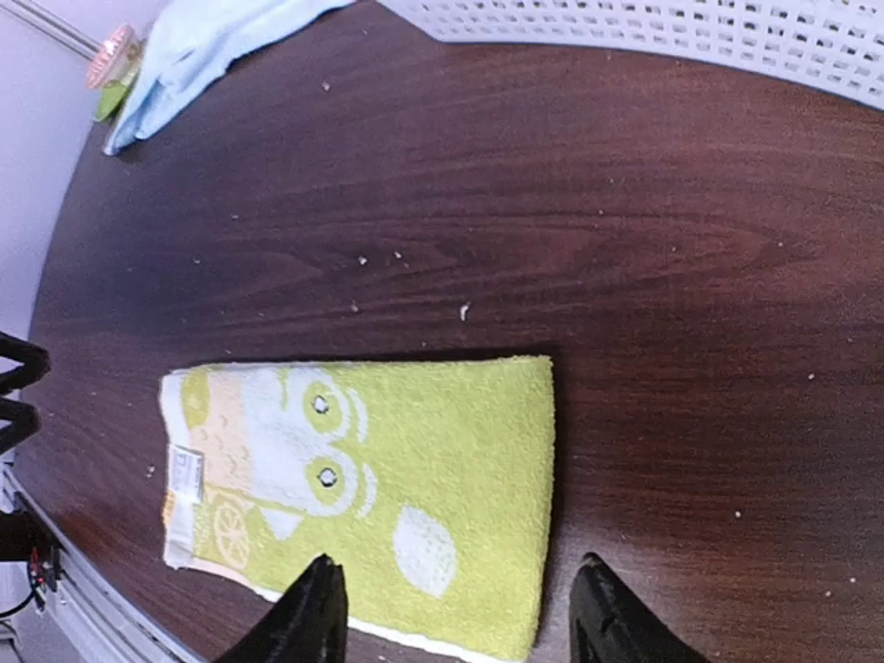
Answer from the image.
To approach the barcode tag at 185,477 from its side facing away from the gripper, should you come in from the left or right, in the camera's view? left
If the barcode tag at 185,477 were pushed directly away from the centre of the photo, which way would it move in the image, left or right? left
